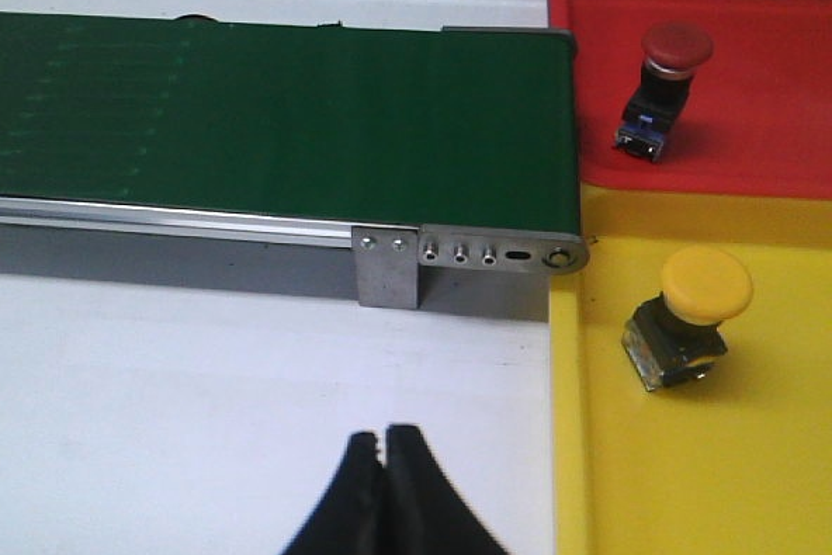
1. Which lies at a greater distance from the gripper's fingertips, the yellow button at (706, 283) or the red button at (673, 44)?
The red button
2. The yellow tray at (696, 485) vs. the red tray at (752, 134): which is closer to the gripper fingertips?
The yellow tray
